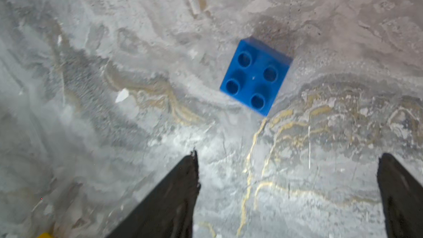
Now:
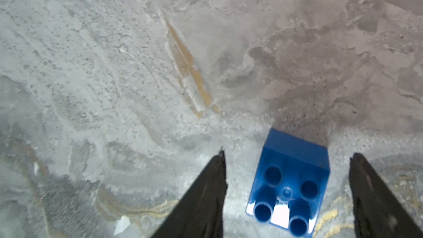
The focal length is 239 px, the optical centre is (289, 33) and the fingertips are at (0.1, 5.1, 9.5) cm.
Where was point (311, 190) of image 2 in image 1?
[271, 75]
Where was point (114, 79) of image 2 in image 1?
out of view
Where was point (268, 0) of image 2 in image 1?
out of view
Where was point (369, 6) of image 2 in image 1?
out of view
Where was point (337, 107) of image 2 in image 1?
[306, 28]
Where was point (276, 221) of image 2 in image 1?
[241, 96]
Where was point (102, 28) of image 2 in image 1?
out of view
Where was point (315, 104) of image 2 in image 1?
[288, 22]
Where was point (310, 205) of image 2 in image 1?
[269, 86]
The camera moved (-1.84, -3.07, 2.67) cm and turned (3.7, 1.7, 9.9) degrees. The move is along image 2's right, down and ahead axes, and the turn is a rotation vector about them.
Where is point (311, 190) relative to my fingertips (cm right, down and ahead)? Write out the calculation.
Match in image 1: (271, 75)
Lens distortion: small
Corrected for the turn = (271, 75) rotated by (-3.7, -1.7, -9.9) degrees = (273, 94)
Parallax in y = 94 - 190 = -96 px
Pixels from centre = 94 - 33 = 61 px
Depth = (focal length × move down - pixels from centre × move ahead) / parallax = (239 × (-3.07) - 61 × 2.67) / (-96) = (-733.73 - 162.87) / (-96) = -896.6 / (-96) = 9.3 cm
Right of the camera ≈ 0.9 cm
Down from the camera ≈ 5.7 cm
Offset = (right, down, depth) - fingertips = (0.9, 5.7, 9.3) - (0.1, 5.1, 9.5) = (0.8, 0.6, -0.2) cm
If I closed now, would that point be between the fingertips? yes
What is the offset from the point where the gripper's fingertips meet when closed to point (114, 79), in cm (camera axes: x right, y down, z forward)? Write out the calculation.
Match in image 1: out of view, so can't triangulate
Estimated depth ≈ 13.7 cm
Right of the camera = (x - centre x) × depth / focal length = (114 - 289) × 13.7 / 239 = -10.0 cm
Down from the camera = (y - centre y) × depth / focal length = (79 - 33) × 13.7 / 239 = 2.6 cm
Offset = (right, down, depth) - fingertips = (-10.0, 2.6, 13.7) - (0.1, 5.1, 9.5) = (-10.1, -2.5, 4.2) cm
If I closed now, would that point be between the fingertips? no
